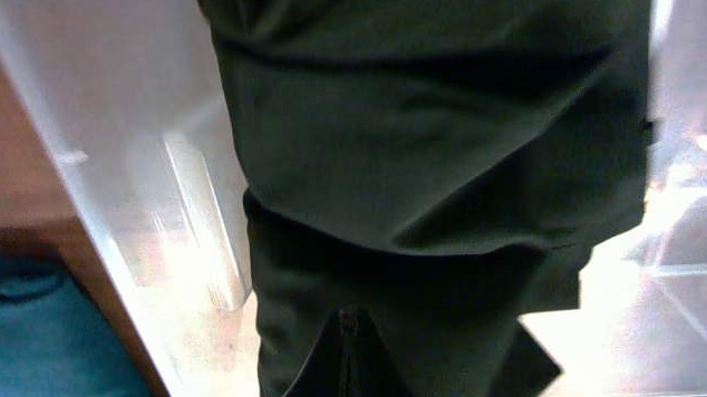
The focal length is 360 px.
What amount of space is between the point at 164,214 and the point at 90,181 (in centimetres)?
5.4

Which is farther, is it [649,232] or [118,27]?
[649,232]

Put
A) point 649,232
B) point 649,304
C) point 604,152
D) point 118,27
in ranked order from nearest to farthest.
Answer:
point 604,152 → point 118,27 → point 649,232 → point 649,304

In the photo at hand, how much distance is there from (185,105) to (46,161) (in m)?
0.11

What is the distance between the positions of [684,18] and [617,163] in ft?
0.34

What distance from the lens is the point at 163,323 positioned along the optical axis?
0.32 m

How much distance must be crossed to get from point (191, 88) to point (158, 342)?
23.7cm

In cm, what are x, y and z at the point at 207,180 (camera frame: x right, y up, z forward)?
(-10.2, 1.3, 25.3)

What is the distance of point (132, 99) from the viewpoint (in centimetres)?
22.9

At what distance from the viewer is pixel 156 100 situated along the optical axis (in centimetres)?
22.9

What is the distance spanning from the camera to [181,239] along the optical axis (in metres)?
0.28

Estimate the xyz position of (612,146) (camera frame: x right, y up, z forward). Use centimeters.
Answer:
(12.4, 2.5, 17.2)

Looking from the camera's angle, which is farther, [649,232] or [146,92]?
[649,232]

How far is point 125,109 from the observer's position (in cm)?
23.2

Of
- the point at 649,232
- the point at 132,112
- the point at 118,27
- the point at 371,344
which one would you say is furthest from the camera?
the point at 649,232

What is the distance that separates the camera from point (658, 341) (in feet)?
1.03

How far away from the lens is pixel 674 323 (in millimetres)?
305

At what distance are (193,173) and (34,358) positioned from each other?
0.608ft

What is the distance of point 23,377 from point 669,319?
1.697ft

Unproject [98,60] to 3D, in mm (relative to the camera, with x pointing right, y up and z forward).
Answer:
(-156, 84, 219)

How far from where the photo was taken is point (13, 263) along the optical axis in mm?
277

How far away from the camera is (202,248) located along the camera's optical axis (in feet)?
0.92

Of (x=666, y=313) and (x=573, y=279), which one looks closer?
(x=573, y=279)
